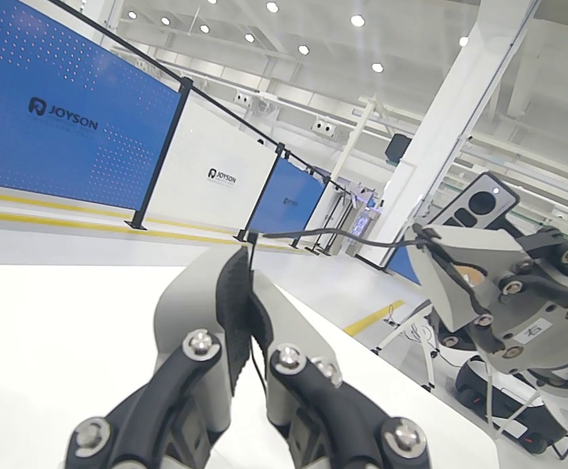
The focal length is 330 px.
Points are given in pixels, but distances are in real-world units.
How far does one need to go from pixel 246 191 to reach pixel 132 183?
1.310 metres

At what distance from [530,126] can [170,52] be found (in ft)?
19.523

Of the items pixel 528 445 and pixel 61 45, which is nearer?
pixel 61 45

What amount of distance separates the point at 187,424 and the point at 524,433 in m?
3.234

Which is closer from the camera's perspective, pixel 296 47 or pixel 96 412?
pixel 96 412

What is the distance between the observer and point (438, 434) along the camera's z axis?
465mm

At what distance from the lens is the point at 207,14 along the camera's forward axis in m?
5.840

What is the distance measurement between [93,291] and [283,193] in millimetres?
3576

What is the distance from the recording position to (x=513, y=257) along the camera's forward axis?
0.168m

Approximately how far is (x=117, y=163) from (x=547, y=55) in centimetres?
500.4

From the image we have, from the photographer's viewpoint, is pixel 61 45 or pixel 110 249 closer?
pixel 61 45

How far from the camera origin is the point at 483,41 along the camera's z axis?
3.680 metres

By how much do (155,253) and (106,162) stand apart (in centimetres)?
71.2

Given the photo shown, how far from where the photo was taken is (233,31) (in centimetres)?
595.9

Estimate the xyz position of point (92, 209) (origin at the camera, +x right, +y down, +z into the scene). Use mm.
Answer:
(-1458, -207, 2345)

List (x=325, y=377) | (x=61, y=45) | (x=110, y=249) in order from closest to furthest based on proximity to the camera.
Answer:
(x=325, y=377) → (x=61, y=45) → (x=110, y=249)

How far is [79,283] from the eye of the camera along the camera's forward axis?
385 mm

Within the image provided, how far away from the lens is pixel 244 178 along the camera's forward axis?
3283 millimetres

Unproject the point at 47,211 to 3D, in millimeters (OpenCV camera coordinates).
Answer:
(-1558, -165, 1986)

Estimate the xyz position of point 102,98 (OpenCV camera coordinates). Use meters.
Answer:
(-1.075, -0.820, 1.889)

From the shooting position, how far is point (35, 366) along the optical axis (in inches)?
9.49

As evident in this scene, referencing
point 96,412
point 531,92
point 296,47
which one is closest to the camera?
point 96,412

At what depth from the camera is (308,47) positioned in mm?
5842
